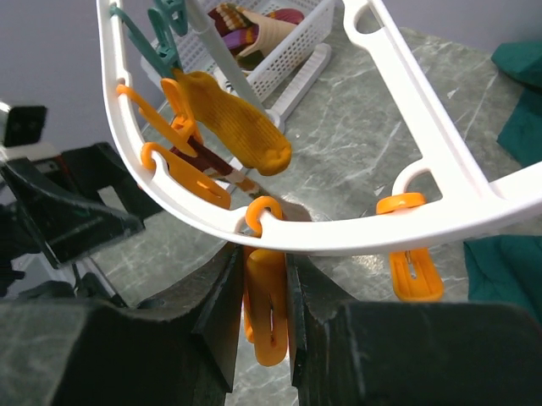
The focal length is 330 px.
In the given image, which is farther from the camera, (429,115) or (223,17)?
(223,17)

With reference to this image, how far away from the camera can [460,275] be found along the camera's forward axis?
0.435 metres

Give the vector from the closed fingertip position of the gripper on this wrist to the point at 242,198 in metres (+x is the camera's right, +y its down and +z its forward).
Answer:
(-0.055, -0.023, 0.434)

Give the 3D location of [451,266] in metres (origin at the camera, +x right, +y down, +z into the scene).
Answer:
(0.233, 0.088, 0.441)

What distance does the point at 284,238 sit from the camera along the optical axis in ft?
0.350

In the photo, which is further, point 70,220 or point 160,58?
point 70,220

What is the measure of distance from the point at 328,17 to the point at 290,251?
0.593 m

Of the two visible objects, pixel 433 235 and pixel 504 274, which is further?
pixel 504 274

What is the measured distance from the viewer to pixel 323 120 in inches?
23.06

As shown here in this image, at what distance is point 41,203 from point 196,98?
18.0 cm

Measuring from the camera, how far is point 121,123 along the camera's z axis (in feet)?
0.511

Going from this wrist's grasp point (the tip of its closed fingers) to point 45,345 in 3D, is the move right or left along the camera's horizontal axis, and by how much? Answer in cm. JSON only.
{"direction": "left", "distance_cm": 1.7}

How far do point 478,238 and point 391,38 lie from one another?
16.32 inches

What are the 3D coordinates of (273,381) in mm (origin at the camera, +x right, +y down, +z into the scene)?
(-6, 258, 472)

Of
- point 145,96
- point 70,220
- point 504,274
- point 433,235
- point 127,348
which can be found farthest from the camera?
point 145,96

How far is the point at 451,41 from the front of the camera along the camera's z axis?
551 millimetres

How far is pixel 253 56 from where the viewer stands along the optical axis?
0.617 metres

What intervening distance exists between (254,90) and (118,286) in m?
0.440

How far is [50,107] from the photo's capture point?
62.2 centimetres

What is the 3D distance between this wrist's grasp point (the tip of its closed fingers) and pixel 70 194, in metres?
0.221

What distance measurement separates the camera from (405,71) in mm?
103

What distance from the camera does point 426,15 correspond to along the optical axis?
54.7 centimetres

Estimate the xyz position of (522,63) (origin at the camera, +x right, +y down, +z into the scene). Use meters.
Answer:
(0.324, -0.182, 0.434)

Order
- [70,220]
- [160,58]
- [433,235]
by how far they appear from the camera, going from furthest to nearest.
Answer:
[70,220]
[160,58]
[433,235]

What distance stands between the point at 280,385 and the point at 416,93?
18.53 inches

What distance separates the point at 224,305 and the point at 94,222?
254 mm

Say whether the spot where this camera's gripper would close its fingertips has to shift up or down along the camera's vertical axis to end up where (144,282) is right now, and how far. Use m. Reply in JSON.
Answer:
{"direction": "down", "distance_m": 0.131}
